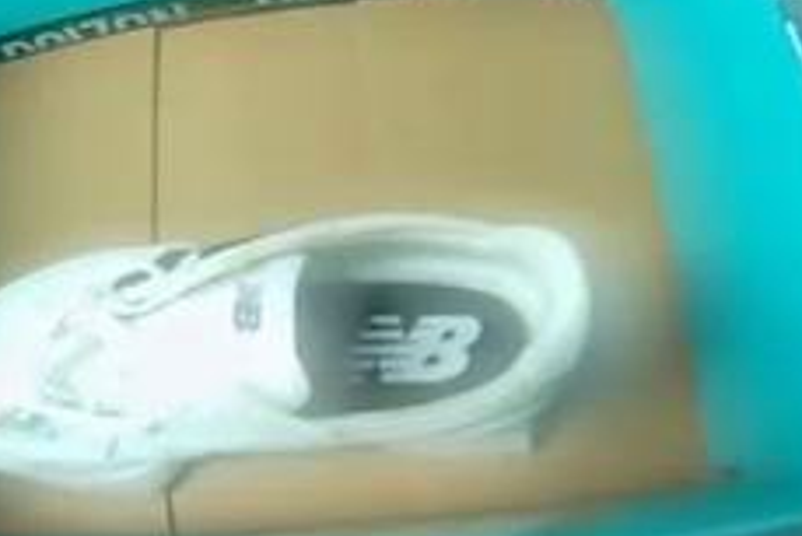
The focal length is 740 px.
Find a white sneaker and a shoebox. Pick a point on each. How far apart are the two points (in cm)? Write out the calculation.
White sneaker: at (113, 369), depth ≈ 25.0 cm
Shoebox: at (485, 1), depth ≈ 36.5 cm
Gap across the image ≈ 24.4 cm
Depth gap = 36.5 − 25.0 = 11.5 cm
Distance = √(gap across the image² + depth gap²) = √(24.4² + 11.5²) = 27.0 cm
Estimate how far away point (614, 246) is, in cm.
34.4
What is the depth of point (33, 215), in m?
0.351
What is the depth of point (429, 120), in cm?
35.6
